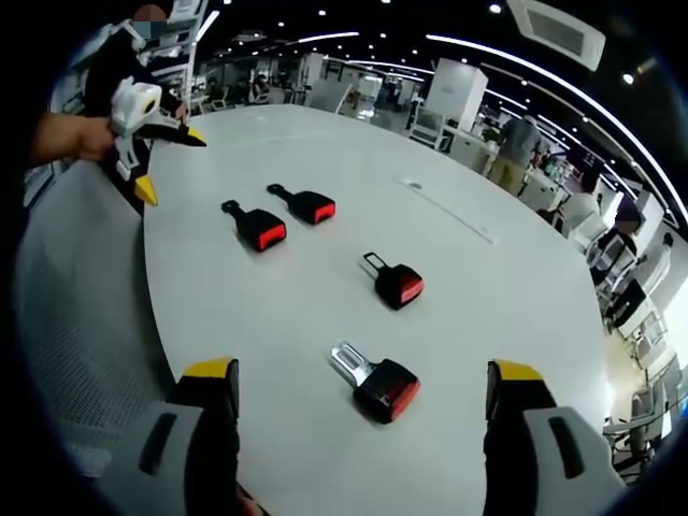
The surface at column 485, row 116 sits 4375 mm from the camera.
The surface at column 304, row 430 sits 154 mm from the camera.
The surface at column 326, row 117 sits 1169 mm from the camera.
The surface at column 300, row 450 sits 139 mm from the camera.
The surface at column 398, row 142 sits 963 mm from the camera.
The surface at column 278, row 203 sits 385 mm from the camera.
